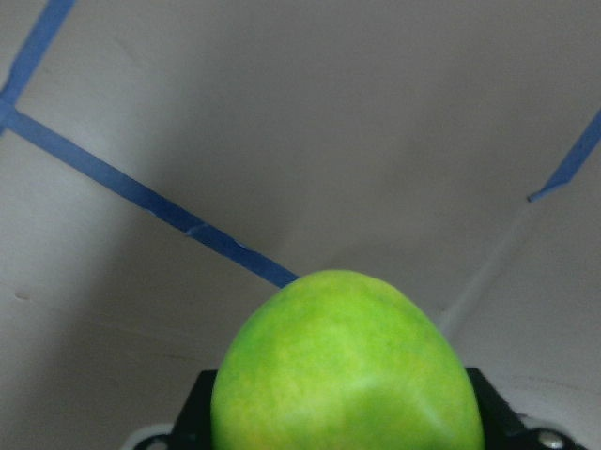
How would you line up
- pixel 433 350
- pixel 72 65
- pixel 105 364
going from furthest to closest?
pixel 105 364 > pixel 72 65 > pixel 433 350

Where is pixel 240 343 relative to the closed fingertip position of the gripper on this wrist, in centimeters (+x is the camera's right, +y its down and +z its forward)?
(-3.7, -1.1, 1.1)

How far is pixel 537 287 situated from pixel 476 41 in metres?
0.114

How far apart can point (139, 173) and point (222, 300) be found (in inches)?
2.57

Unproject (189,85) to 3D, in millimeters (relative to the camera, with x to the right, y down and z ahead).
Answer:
(-47, -58, 179)

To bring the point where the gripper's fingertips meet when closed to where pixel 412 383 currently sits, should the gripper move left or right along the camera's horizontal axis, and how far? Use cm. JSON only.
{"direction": "right", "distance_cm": 2.2}

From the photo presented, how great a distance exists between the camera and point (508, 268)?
0.199 metres

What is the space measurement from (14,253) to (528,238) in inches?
8.93

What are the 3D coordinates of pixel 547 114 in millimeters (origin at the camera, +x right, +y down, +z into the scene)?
(107, -49, 190)

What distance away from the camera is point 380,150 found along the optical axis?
0.616 ft

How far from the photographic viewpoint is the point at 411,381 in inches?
5.41

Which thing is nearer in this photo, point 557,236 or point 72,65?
point 72,65

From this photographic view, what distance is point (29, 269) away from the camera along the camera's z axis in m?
0.188

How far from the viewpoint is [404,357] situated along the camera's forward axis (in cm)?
14.0

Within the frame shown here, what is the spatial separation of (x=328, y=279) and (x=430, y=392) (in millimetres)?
61

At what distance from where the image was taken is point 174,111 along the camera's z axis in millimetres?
181

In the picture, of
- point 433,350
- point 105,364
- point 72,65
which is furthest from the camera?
point 105,364

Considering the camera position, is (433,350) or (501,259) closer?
(433,350)

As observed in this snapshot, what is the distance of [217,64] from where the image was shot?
17.8 centimetres

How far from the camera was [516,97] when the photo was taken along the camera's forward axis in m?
0.188

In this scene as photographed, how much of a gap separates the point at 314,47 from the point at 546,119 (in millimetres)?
106

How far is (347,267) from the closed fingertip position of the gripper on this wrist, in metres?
0.052

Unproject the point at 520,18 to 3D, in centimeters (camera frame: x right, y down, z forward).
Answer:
(9.1, -8.8, 18.2)

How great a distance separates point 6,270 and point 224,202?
0.099 meters

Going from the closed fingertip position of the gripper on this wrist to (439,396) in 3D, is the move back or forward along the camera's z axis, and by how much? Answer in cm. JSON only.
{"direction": "back", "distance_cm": 2.6}

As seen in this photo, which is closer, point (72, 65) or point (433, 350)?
point (433, 350)

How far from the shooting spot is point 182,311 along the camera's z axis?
0.195 metres
